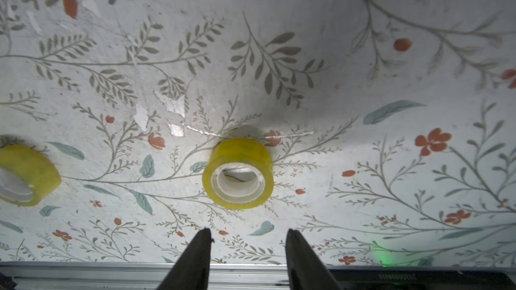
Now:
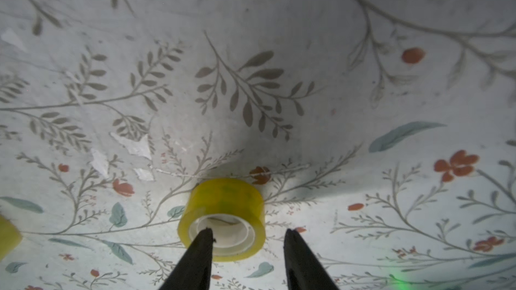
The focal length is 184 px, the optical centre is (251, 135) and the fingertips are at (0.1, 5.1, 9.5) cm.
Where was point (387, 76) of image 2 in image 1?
[381, 60]
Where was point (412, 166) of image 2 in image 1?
[397, 140]
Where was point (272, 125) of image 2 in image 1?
[287, 95]
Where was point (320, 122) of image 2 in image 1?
[325, 95]
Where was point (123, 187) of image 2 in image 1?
[156, 141]
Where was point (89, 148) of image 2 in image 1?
[134, 103]
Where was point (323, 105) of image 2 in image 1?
[330, 81]
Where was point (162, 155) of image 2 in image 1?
[194, 114]
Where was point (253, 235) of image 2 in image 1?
[263, 186]
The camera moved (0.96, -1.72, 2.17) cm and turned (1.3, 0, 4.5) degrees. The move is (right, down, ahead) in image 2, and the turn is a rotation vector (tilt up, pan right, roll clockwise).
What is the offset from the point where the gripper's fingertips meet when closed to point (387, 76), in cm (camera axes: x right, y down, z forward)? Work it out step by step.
Match in image 1: (381, 60)
Lens distortion: small, but non-square pixels can throw off triangulation
Depth by eye: about 7.6 cm
Right of the camera: about 5.7 cm
Down from the camera: about -2.3 cm
Offset = (right, down, depth) - fingertips = (5.7, -2.3, 7.6) - (0.1, 5.1, 9.5) = (5.6, -7.4, -1.9) cm
Between the fingers? no
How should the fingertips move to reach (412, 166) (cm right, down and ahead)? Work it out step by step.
Match in image 1: (397, 140)
Lens distortion: small
Without the rotation = (397, 140) rotated by (-1.3, 0, -4.5) degrees = (397, 133)
Parallax in y = 133 - 166 = -33 px
Pixels from centre = 133 - 135 = -2 px
Depth = (focal length * move down - pixels from centre * move ahead) / parallax = (184 * (-1.72) - (-2) * 2.17) / (-33) = (-316.48 - (-4.34)) / (-33) = -312.14 / (-33) = 9.5 cm
Right of the camera = (x - centre x) * depth / focal length = (412 - 251) * 9.5 / 184 = 8.3 cm
Down from the camera = (y - centre y) * depth / focal length = (166 - 135) * 9.5 / 184 = 1.6 cm
Offset = (right, down, depth) - fingertips = (8.3, 1.6, 9.5) - (0.1, 5.1, 9.5) = (8.2, -3.5, 0.0) cm
Between the fingers? no
